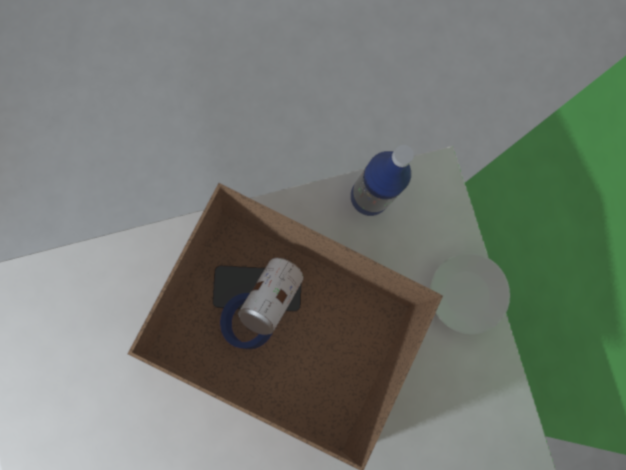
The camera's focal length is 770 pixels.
### Farther one, the bottle @ x=382, y=181 or the plate @ x=471, y=293? Use a full sentence.
As for the bottle @ x=382, y=181 and the plate @ x=471, y=293, the farther away is the plate.

### depth of the spot at x=373, y=197
Report lengths in metres. Use a full sentence.
The camera is separated from the spot at x=373, y=197 by 1.33 m.

### I'd like to know which is nearer the camera: the can @ x=271, y=296 or the spot at x=471, y=2. Use a full sentence.
Between the can @ x=271, y=296 and the spot at x=471, y=2, the one that comes first in depth is the can @ x=271, y=296.

